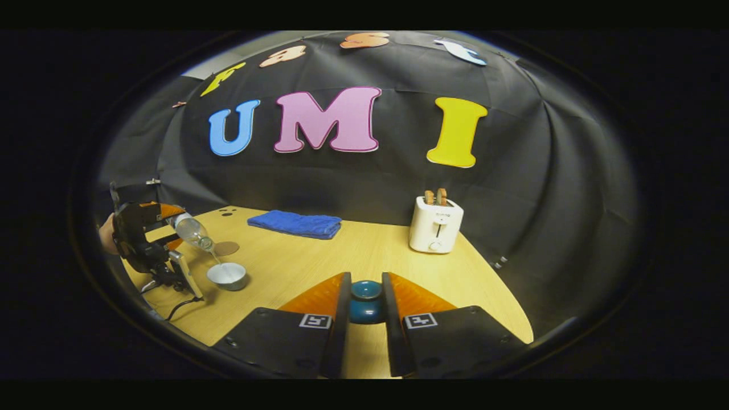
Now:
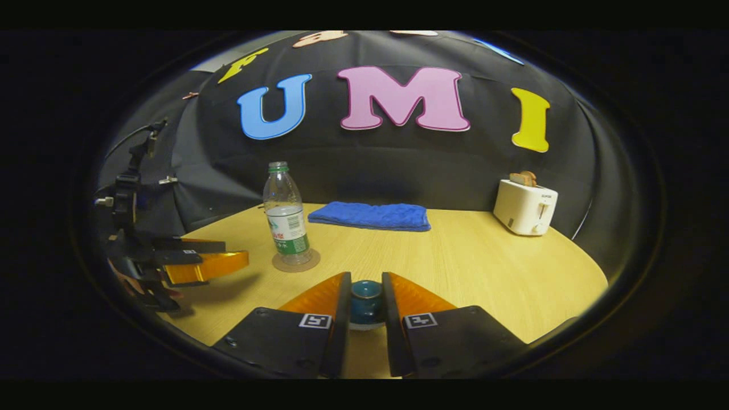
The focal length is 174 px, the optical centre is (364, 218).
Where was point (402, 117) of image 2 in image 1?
[318, 141]
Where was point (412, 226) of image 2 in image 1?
[315, 234]
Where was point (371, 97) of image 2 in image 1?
[297, 123]
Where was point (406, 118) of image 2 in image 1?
[321, 142]
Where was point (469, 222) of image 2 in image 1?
[375, 235]
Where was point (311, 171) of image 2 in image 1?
[256, 185]
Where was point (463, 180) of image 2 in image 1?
[376, 195]
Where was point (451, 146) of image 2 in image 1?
[362, 163]
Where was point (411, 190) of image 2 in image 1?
[327, 204]
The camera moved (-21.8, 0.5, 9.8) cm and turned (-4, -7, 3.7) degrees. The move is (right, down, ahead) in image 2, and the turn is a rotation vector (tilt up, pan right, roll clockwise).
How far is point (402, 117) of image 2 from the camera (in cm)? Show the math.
Match in image 1: (318, 141)
Lens distortion: too large to triangulate
Depth ≈ 39.8 cm
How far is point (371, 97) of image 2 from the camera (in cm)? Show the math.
Match in image 1: (297, 123)
Lens distortion: too large to triangulate
Depth ≈ 36.7 cm
